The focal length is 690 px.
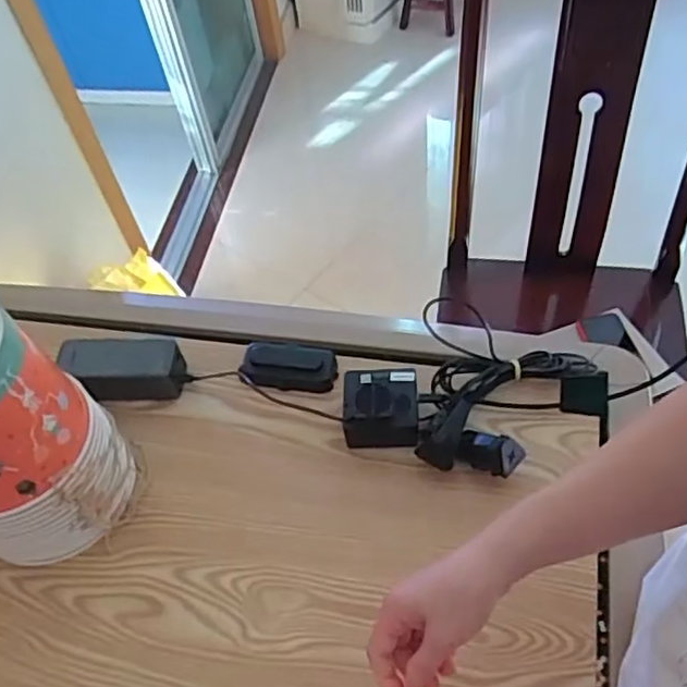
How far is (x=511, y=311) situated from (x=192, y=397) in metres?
0.761

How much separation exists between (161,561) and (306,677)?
184 mm

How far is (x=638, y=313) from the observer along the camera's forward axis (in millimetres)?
1320

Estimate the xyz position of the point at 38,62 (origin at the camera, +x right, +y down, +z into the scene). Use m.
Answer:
(-0.538, -0.491, 1.323)

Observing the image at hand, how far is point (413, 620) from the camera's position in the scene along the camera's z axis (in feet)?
1.489

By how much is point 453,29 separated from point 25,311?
217.4cm

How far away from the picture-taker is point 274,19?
2608mm

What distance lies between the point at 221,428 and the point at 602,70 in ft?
2.607

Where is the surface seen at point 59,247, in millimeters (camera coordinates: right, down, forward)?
(-594, -192, 1526)

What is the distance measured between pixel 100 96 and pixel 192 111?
0.588m

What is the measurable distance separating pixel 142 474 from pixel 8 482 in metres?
0.162

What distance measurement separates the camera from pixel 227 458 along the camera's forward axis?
0.733 m

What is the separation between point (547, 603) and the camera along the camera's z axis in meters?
0.602

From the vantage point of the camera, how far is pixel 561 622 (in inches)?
23.33

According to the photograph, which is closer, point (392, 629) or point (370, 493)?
point (392, 629)

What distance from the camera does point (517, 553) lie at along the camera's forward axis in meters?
0.444

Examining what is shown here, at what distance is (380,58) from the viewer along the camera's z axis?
253.8cm

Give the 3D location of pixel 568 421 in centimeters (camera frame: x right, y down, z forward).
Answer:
(24.0, 8.6, 71.7)

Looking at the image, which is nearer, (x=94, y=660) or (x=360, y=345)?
(x=94, y=660)

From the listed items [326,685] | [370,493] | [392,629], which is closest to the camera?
[392,629]

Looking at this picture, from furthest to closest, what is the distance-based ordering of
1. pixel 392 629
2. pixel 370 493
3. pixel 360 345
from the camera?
pixel 360 345
pixel 370 493
pixel 392 629

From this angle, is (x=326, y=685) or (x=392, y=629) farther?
(x=326, y=685)

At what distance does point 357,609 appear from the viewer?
0.620 m
